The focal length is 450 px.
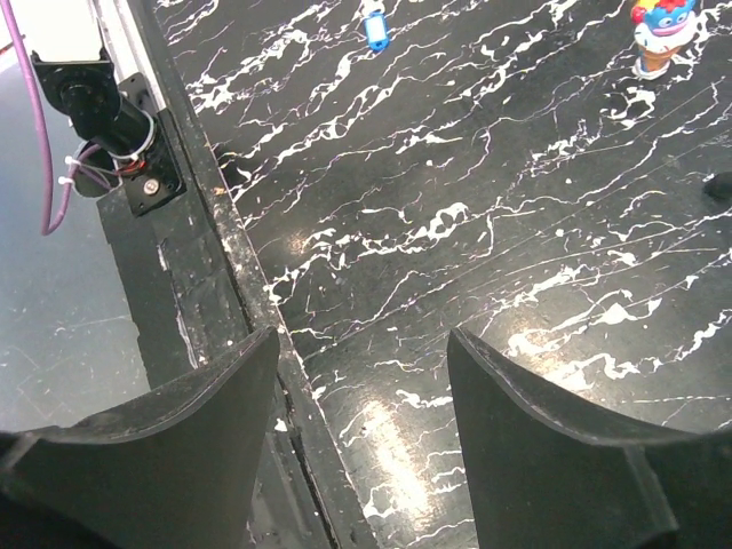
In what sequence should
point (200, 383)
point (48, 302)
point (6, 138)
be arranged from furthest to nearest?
point (6, 138)
point (48, 302)
point (200, 383)

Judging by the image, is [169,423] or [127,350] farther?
[127,350]

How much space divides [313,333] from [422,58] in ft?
1.00

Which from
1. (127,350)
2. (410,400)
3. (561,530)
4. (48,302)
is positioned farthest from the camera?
(48,302)

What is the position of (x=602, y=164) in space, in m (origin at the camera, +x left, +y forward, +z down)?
(-0.205, 0.388, -0.100)

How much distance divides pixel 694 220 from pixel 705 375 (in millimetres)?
123

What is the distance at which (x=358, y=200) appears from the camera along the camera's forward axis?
1.450 ft

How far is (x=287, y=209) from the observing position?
18.14 inches

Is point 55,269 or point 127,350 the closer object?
point 127,350

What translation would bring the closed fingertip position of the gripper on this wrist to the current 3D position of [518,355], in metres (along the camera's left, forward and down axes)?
(-0.125, 0.216, 0.042)

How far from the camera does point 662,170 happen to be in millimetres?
373

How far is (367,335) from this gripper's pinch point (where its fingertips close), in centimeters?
25.6

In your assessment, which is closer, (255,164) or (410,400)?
(410,400)

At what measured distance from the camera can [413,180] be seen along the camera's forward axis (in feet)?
1.42

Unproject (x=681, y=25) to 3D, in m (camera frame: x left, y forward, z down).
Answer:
(-0.244, 0.344, -0.196)

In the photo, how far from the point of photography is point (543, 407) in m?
0.08

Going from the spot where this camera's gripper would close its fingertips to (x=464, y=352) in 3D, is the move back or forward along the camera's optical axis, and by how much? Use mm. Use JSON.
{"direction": "back", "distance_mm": 21}

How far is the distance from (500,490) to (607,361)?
0.979 feet

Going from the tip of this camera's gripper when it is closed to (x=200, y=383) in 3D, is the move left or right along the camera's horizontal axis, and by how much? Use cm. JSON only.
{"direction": "left", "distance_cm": 3.3}

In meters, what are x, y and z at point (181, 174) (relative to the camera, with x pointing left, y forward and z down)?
(0.212, 0.512, -0.120)

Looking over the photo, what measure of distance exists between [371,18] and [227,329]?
1.209ft

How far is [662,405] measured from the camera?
32.9 centimetres

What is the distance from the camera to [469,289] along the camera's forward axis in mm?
390

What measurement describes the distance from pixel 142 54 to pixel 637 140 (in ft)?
1.96

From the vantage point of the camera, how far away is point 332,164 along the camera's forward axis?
46.0cm

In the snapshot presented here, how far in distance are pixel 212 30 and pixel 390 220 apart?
0.36 metres

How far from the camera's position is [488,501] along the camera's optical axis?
10.3cm
